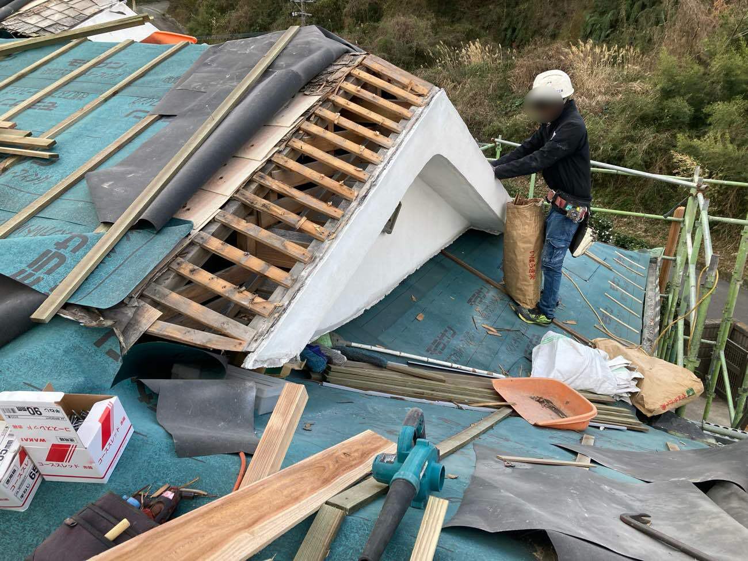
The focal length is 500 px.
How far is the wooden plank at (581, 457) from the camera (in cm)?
332.2
